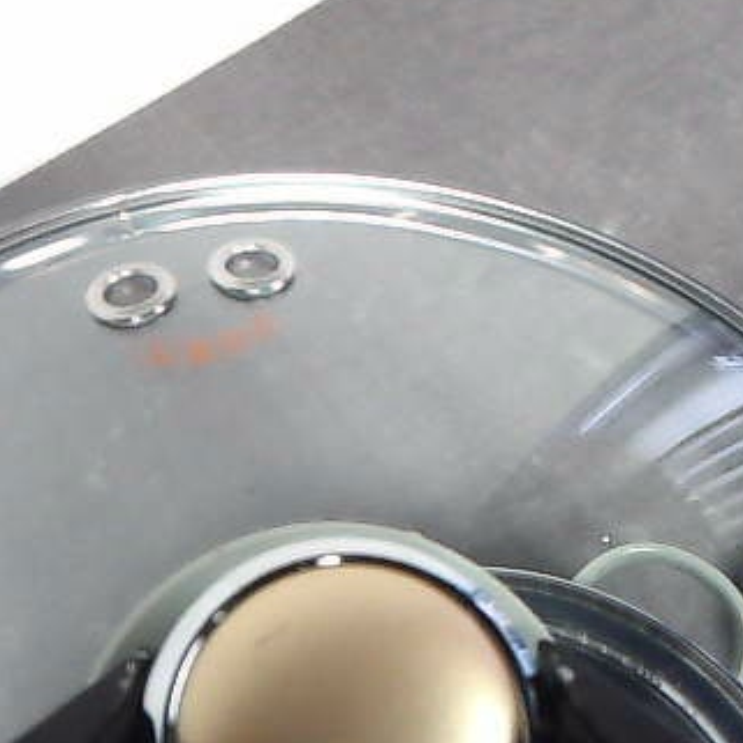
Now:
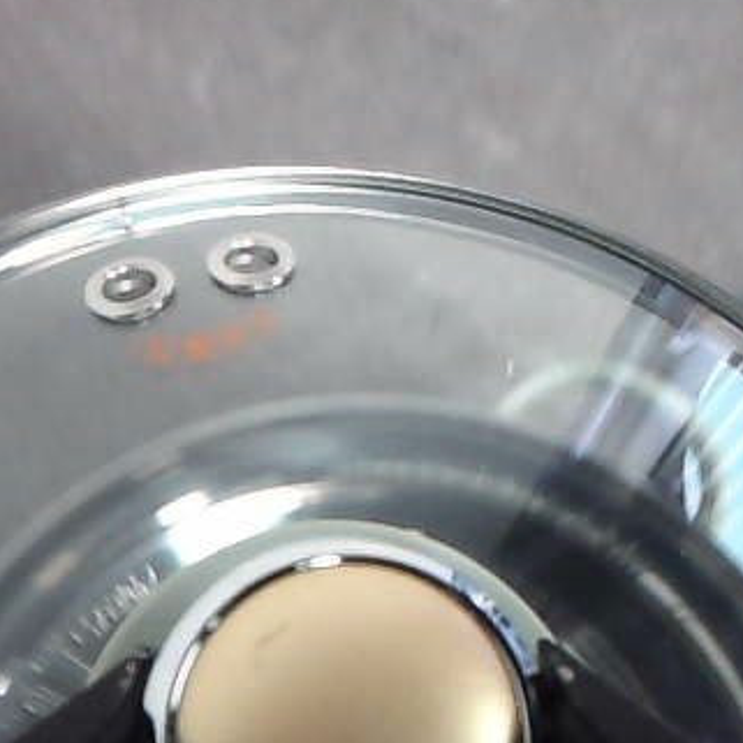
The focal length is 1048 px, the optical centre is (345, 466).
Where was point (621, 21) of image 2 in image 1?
[712, 262]
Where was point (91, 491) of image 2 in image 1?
hidden
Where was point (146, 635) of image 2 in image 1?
moved
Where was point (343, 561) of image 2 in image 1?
moved
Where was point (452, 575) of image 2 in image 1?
moved
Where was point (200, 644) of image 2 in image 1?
moved
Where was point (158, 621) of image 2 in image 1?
moved
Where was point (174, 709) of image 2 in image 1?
moved
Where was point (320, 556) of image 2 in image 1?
moved
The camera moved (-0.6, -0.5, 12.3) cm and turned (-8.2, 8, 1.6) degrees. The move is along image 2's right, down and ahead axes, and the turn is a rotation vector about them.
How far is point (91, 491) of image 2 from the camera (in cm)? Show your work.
Same point in image 1: hidden, so can't triangulate
Depth by eye ≈ 17.6 cm
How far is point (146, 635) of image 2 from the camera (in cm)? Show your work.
Same point in image 1: it moved, so can't triangulate
Depth by eye ≈ 12.7 cm
